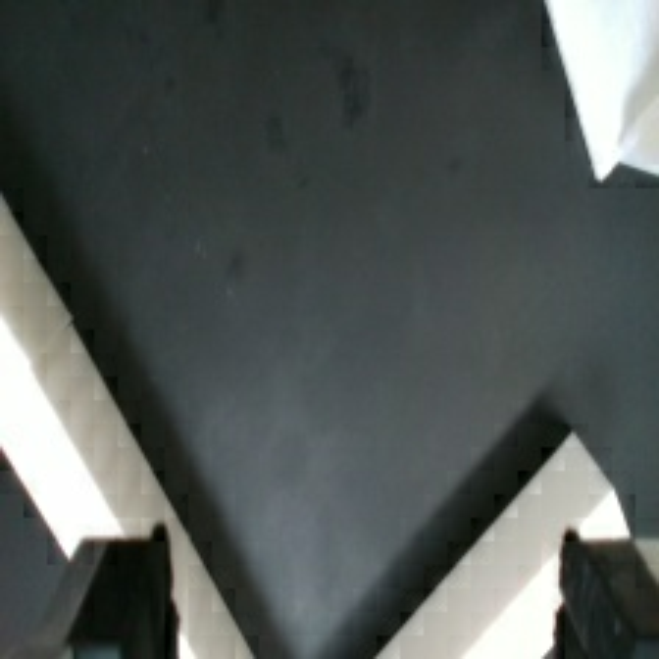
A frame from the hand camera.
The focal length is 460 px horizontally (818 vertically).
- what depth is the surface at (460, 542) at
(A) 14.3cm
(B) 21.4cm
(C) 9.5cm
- (B)
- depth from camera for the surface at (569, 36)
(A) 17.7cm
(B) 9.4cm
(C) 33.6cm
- (A)
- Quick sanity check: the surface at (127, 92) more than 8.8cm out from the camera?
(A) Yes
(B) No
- (A)
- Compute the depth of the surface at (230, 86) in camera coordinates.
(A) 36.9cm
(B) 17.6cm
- (B)
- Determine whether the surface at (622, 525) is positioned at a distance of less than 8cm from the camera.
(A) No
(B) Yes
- (A)
